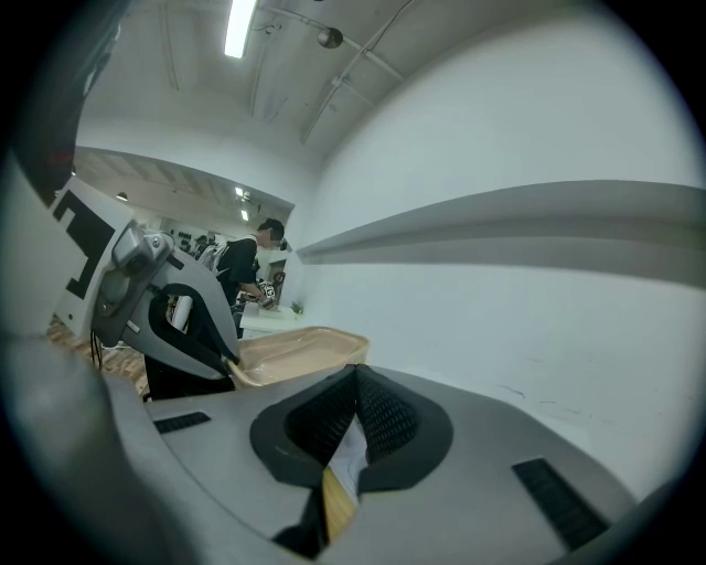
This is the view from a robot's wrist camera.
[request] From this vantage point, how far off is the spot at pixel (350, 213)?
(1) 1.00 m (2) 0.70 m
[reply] (1)
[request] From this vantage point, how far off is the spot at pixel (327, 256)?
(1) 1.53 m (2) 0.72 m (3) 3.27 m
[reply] (1)
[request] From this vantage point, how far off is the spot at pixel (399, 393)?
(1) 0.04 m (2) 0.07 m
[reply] (2)
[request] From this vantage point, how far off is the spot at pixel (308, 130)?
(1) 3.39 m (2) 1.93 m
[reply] (2)
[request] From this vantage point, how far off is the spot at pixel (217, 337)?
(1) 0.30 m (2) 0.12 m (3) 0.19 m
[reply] (2)
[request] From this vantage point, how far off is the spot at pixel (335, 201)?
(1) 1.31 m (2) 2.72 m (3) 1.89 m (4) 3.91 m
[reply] (1)
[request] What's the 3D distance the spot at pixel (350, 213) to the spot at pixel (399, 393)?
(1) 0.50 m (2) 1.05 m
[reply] (2)
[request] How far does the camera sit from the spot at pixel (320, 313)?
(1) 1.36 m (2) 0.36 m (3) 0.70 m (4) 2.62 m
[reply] (1)
